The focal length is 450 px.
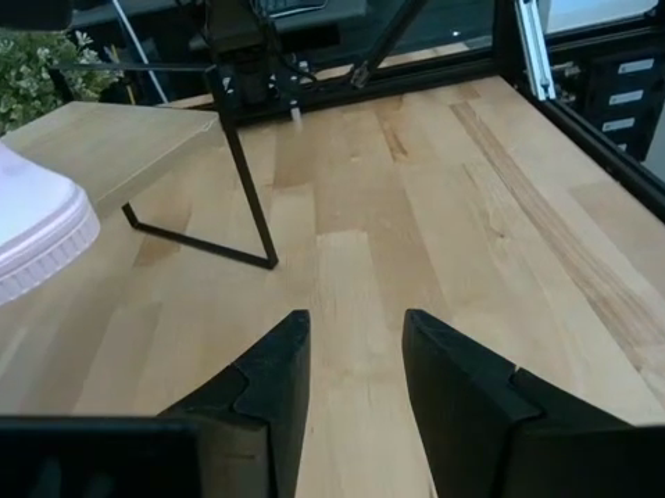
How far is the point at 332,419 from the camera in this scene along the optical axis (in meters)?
0.291

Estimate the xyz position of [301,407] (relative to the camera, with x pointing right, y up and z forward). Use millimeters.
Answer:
(-6, -29, 82)

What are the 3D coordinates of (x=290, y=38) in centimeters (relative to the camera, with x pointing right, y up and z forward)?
(-9.8, 49.2, 104.5)

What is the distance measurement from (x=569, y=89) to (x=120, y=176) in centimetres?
84.7

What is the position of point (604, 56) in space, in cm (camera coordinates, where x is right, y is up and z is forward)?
(47.0, 33.4, 79.9)

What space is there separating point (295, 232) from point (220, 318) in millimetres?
133

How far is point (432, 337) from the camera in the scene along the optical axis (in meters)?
0.088

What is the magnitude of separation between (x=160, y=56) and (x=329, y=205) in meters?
0.795

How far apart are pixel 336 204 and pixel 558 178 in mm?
241

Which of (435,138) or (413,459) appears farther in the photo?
(435,138)

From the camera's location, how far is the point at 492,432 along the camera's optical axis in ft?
0.213

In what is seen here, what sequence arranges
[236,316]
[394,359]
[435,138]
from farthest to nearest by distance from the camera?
[435,138] → [236,316] → [394,359]

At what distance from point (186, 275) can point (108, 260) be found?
0.113 m

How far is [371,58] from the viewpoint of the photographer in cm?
71.7

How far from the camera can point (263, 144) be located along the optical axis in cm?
67.1

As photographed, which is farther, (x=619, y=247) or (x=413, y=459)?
(x=619, y=247)

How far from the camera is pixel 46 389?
13.91 inches

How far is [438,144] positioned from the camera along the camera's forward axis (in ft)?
1.952

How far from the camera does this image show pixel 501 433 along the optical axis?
0.204 ft

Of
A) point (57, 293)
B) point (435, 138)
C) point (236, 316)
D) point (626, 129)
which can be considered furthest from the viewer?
point (626, 129)

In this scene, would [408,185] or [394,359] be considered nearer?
[394,359]

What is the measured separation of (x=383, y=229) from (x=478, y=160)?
0.173 meters

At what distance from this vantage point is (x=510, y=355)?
12.35 inches
